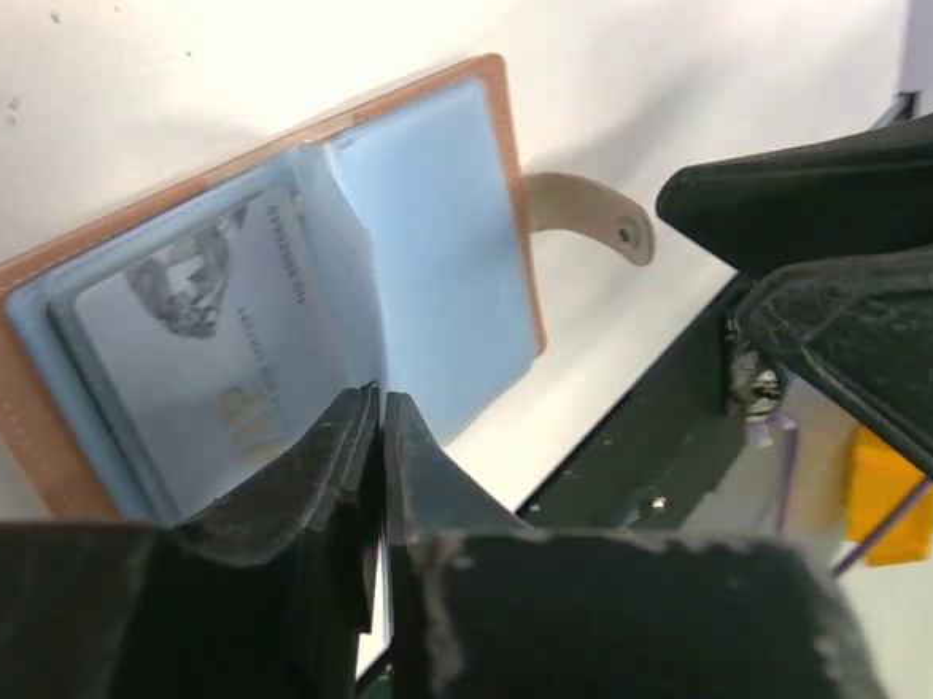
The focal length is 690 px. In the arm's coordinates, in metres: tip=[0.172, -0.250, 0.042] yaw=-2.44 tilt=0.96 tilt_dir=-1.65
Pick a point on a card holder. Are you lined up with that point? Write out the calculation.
Card holder: pixel (387, 210)
Where the gripper would land if it went straight down: (289, 365)
Gap right in the image ≈ 0.030 m
Gap up in the image ≈ 0.036 m
Image right, in the arm's axes = (cos(yaw), sin(yaw)) = (cos(-2.44), sin(-2.44)) = (-0.764, -0.645)
Image up, in the arm's axes = (-sin(yaw), cos(yaw)) = (0.645, -0.764)
Move = gap right · image right + gap up · image up = 0.030 · (-0.764, -0.645) + 0.036 · (0.645, -0.764) = (0.000, -0.047) m
Target = tip + move = (0.172, -0.250) + (0.000, -0.047) = (0.172, -0.297) m
Length of the move = √(0.000² + (-0.047)²) = 0.047 m
Lined up (within 0.02 m)? 0.047 ≥ 0.02, so no
